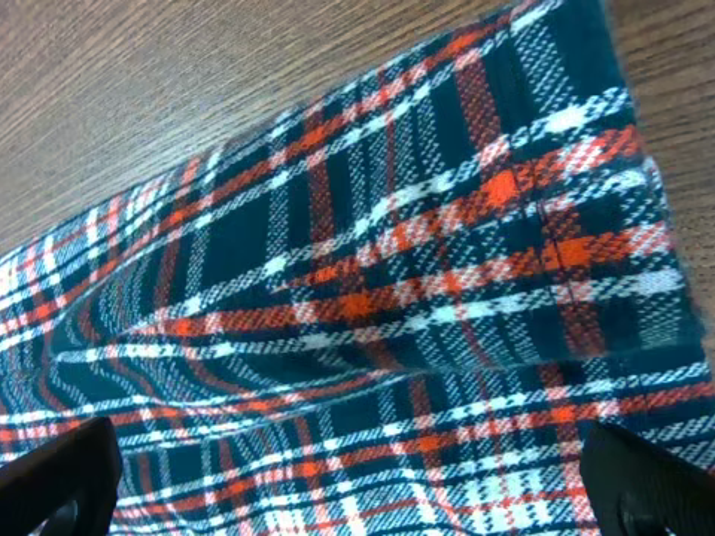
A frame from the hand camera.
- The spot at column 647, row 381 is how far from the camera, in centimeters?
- Its depth is about 11.1 cm.
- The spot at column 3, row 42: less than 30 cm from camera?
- yes
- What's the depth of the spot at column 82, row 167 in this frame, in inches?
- 7.5 in from the camera.
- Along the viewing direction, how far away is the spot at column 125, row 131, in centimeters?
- The camera is 17.6 cm from the spot at column 125, row 131.
